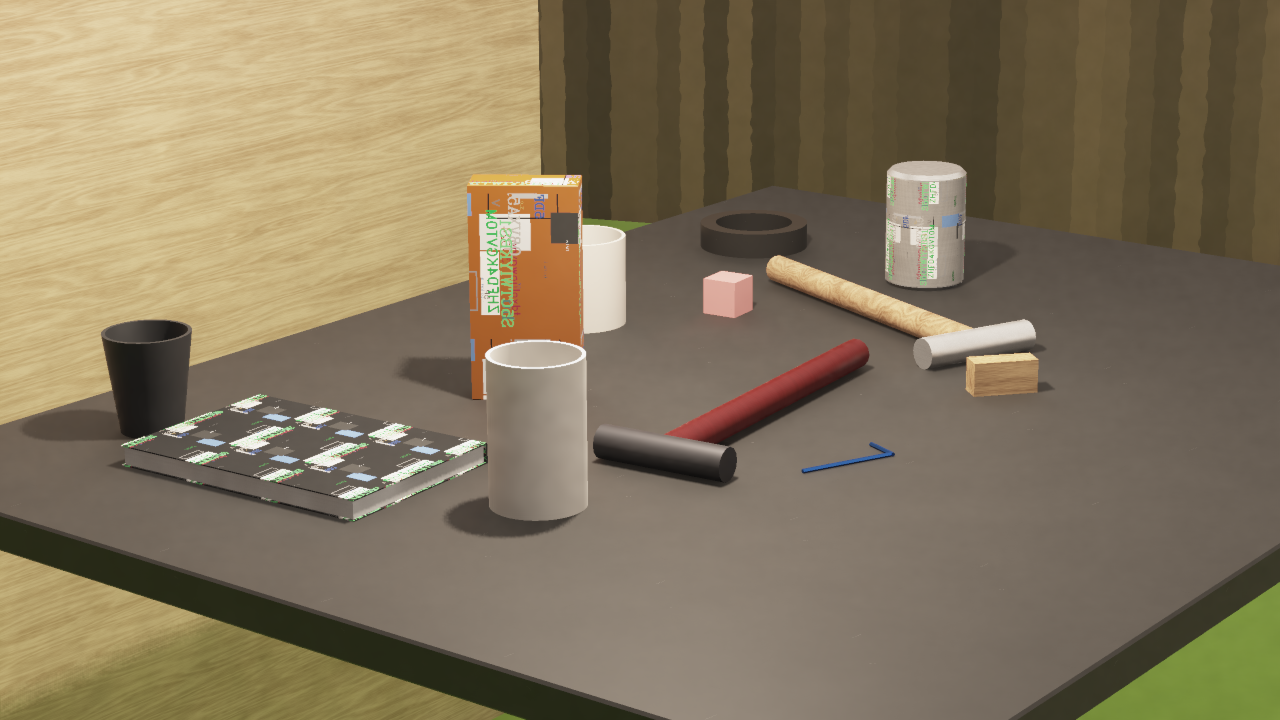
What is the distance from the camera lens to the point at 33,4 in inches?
98.54

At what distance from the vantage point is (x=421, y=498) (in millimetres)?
1941

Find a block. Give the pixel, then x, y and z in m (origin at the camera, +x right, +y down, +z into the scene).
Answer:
(1002,374), at (0.295, 0.012, 2.171)

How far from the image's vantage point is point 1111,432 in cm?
208.0

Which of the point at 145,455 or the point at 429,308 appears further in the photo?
the point at 429,308

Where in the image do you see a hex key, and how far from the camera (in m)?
(853, 461), 2.009 m

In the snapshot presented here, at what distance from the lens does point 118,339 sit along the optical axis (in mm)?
2098

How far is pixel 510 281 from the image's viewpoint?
214.2cm

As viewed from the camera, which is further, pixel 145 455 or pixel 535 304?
pixel 535 304

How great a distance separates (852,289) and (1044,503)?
1.718 feet

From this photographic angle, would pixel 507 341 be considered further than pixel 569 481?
Yes

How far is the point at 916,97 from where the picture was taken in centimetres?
545.7

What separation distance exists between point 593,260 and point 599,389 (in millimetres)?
184

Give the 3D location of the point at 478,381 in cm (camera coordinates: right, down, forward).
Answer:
(-13.1, 1.7, 216.7)

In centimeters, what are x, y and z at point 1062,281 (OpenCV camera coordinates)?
(39.9, -7.4, 252.3)

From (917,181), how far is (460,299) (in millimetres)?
436

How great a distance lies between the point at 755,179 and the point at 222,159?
297.2 cm

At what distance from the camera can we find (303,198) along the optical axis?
9.297 ft

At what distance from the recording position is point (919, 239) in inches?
97.45
